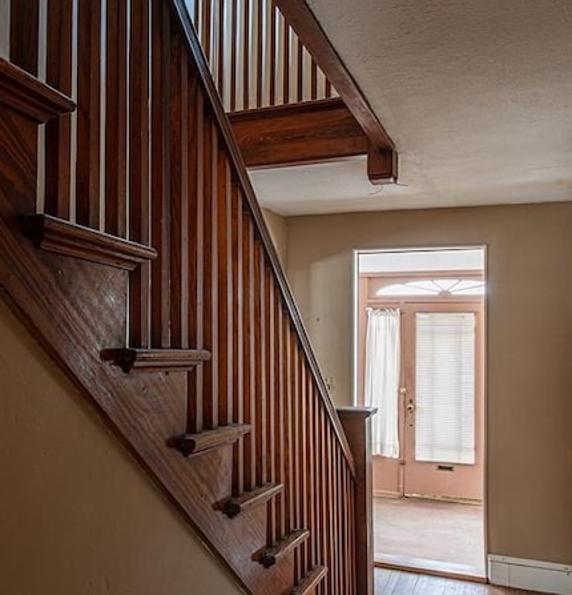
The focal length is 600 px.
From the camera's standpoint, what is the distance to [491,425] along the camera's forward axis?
391 centimetres

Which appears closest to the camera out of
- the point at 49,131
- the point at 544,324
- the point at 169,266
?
the point at 49,131

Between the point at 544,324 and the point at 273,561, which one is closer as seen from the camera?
the point at 273,561

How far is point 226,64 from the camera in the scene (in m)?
3.07

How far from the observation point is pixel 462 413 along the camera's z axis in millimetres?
6154

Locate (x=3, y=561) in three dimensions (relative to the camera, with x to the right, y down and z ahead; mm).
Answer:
(-404, 377, 841)

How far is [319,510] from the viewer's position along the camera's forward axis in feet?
6.85

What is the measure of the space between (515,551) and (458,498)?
7.52ft

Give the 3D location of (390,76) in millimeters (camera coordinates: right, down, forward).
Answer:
(341, -723, 2003)

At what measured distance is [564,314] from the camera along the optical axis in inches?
150

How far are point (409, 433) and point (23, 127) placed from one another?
5914 millimetres

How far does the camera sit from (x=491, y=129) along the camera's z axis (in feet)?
8.24

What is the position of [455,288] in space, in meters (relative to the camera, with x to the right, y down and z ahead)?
(1.74, -0.09, 6.28)

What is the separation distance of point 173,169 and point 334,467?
1.42 metres

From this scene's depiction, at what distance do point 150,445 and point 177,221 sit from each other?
18.8 inches

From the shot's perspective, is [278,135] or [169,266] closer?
[169,266]

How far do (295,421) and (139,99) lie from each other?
3.60ft

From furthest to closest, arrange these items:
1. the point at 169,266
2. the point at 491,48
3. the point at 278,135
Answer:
the point at 278,135, the point at 491,48, the point at 169,266

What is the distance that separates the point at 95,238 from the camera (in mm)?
972

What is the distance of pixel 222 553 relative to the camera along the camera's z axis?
144 cm

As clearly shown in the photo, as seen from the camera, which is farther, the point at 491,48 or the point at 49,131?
the point at 491,48

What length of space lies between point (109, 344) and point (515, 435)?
11.2 feet

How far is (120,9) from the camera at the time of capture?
1.15m
